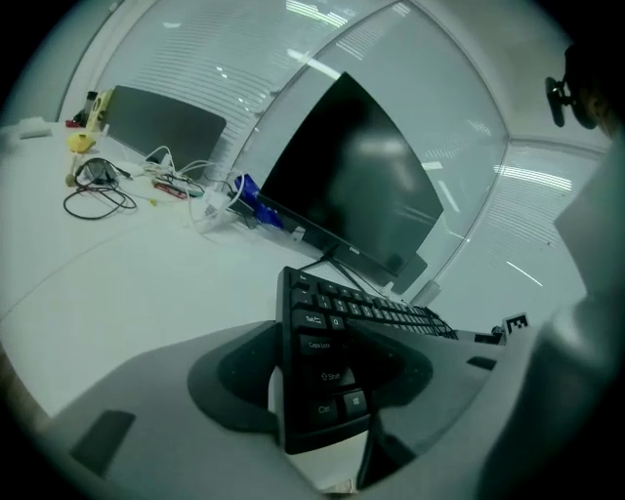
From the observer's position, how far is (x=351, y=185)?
1.092 feet

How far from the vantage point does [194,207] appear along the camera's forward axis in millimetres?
256

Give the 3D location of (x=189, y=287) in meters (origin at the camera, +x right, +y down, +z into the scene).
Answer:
(-0.163, 0.051, 0.160)

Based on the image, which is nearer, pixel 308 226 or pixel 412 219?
pixel 308 226

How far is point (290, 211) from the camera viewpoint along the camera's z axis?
31.8 cm

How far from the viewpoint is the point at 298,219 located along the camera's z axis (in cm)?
33.2

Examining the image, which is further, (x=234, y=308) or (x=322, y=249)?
(x=322, y=249)

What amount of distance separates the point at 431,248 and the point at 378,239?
0.540m

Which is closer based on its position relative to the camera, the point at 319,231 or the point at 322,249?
the point at 319,231

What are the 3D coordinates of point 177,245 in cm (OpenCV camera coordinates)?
(-22.4, -0.7, 19.4)

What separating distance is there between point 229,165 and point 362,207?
1.572ft

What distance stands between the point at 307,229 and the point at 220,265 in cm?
34.0

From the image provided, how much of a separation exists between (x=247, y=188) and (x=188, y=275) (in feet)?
0.905

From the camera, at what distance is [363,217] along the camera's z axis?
1.264 feet

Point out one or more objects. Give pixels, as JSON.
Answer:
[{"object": "keyboard", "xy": [328, 377]}]

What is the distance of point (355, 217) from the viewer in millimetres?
379

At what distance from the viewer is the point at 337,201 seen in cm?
34.3

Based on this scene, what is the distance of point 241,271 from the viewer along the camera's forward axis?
25.1 centimetres
